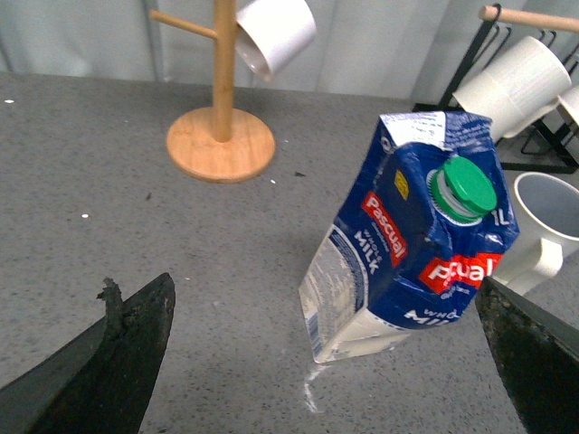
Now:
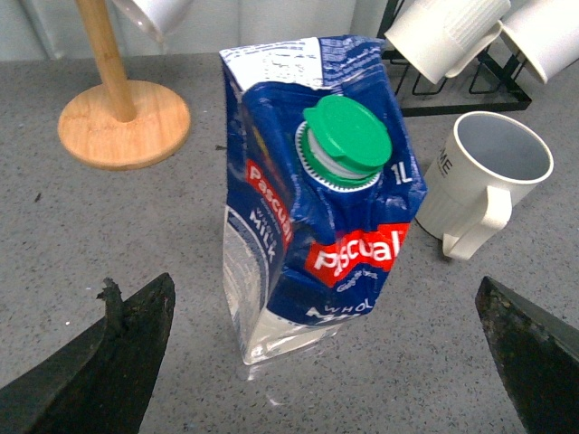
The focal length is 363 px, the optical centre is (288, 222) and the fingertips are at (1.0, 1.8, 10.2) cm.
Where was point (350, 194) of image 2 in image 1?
[462, 228]
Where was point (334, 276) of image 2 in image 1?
[443, 285]
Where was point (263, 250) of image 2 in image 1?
[363, 263]
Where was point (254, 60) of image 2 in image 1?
[405, 125]
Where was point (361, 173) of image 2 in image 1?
[475, 213]
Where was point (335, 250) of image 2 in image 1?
[449, 266]
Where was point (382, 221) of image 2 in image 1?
[481, 250]
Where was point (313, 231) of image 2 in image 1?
[439, 249]
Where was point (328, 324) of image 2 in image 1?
[419, 327]
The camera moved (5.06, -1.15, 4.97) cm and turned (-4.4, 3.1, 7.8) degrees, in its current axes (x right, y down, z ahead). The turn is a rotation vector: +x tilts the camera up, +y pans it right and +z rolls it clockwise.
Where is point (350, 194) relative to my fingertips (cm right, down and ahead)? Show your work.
Same point in image 1: (462, 228)
Lens distortion: small
Without the rotation = (462, 228) rotated by (4.4, -3.1, -7.8) degrees = (436, 178)
Parallax in x = 436 - 350 = 86 px
Pixels from centre = 436 - 288 = 148 px
Depth = (focal length · move right - pixels from centre · move ahead) / parallax = (363 · 5.06 - 148 · 4.97) / 86 = (1836.78 - 735.56) / 86 = 1101.22 / 86 = 12.8 cm
Right of the camera = (x - centre x) · depth / focal length = (350 - 288) · 12.8 / 363 = 2.2 cm
Down from the camera = (y - centre y) · depth / focal length = (194 - 222) · 12.8 / 363 = -1.0 cm
Offset = (right, down, depth) - fingertips = (2.2, -1.0, 12.8) - (1.0, 1.8, 10.2) = (1.2, -2.8, 2.6) cm
If I closed now, would that point be between the fingertips? no
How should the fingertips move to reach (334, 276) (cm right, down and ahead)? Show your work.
Same point in image 1: (443, 285)
Lens distortion: small
Without the rotation = (443, 285) rotated by (4.4, -3.1, -7.8) degrees = (424, 236)
Parallax in x = 424 - 334 = 90 px
Pixels from centre = 424 - 288 = 136 px
Depth = (focal length · move right - pixels from centre · move ahead) / parallax = (363 · 5.06 - 136 · 4.97) / 90 = (1836.78 - 675.92) / 90 = 1160.86 / 90 = 12.9 cm
Right of the camera = (x - centre x) · depth / focal length = (334 - 288) · 12.9 / 363 = 1.6 cm
Down from the camera = (y - centre y) · depth / focal length = (276 - 222) · 12.9 / 363 = 1.9 cm
Offset = (right, down, depth) - fingertips = (1.6, 1.9, 12.9) - (1.0, 1.8, 10.2) = (0.6, 0.1, 2.7) cm
If I closed now, would that point be between the fingertips? no
